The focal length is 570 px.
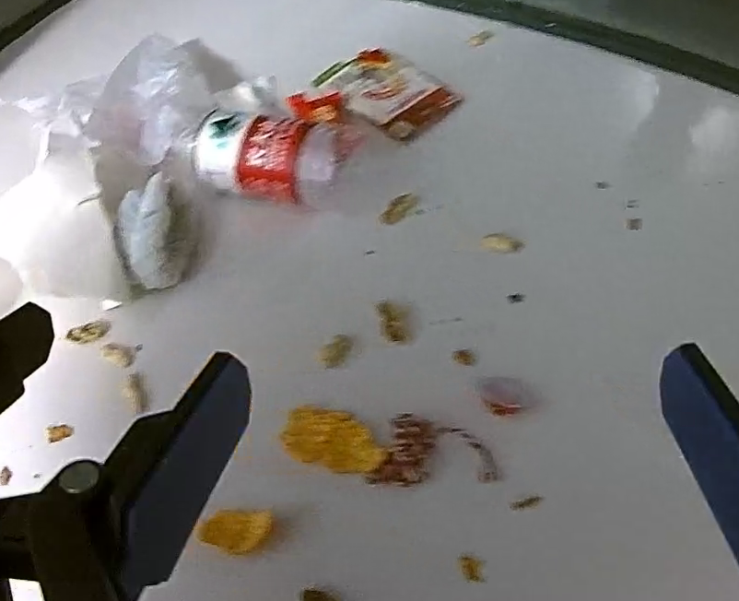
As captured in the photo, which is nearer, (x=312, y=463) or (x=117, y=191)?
(x=312, y=463)

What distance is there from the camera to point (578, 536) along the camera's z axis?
0.878ft

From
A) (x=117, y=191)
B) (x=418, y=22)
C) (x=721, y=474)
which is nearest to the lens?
(x=721, y=474)

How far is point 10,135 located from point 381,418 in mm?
520

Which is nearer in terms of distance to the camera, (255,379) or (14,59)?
(255,379)

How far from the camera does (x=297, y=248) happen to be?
395 mm

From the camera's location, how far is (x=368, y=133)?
1.492ft

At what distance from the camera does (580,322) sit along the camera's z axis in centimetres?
33.8

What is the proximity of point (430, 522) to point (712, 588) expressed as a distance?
0.16 metres

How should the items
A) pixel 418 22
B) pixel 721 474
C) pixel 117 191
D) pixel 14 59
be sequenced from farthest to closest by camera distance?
pixel 14 59 → pixel 418 22 → pixel 117 191 → pixel 721 474

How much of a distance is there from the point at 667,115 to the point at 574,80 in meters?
0.10

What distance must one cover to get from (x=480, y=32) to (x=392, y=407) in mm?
412

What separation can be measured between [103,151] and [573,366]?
1.167 feet

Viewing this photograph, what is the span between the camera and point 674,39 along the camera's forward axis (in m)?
0.46

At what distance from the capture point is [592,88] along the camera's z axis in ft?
1.53

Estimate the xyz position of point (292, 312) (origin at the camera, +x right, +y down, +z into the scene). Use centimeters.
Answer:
(-5.0, 0.8, 36.6)

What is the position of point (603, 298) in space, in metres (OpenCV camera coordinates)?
(0.150, 0.001, 0.345)

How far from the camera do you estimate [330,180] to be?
37.1cm

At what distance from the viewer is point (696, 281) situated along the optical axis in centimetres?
34.2

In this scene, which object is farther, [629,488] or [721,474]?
[629,488]

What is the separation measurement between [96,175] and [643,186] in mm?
409

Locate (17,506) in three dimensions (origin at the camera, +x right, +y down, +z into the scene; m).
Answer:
(-0.055, 0.034, 0.071)

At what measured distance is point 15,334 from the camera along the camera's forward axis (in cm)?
12.5
